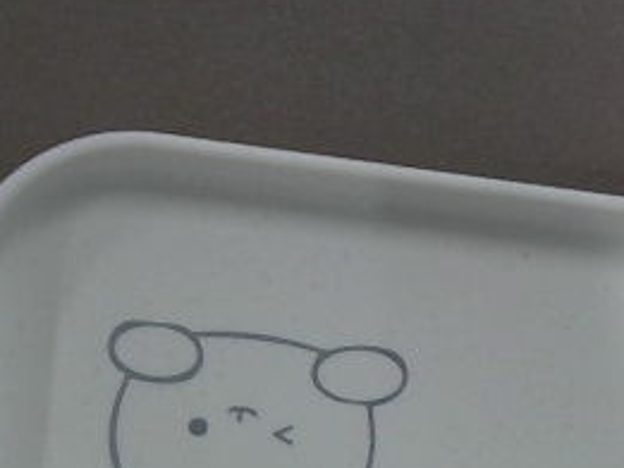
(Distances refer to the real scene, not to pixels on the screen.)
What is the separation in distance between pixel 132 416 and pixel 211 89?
0.067 meters

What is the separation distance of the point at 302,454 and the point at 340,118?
0.225 ft

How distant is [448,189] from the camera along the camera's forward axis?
0.722 feet

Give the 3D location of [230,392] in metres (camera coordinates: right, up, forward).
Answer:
(-0.016, -0.032, 0.220)

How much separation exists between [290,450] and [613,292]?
0.074 metres

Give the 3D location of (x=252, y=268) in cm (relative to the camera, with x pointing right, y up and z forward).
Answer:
(-1.2, -0.7, 22.0)

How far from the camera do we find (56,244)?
0.215m

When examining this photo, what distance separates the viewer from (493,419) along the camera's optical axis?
0.741 feet

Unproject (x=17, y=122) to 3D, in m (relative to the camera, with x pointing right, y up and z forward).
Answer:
(-0.057, 0.021, 0.220)

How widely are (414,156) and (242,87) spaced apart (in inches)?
1.46

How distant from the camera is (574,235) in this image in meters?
0.225

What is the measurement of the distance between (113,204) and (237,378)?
0.042 m

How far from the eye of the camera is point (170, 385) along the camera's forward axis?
0.719 ft

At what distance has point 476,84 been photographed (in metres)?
0.228

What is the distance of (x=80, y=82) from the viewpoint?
8.69 inches

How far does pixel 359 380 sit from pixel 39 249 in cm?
6.8

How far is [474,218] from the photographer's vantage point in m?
0.223

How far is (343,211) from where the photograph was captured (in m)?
0.221
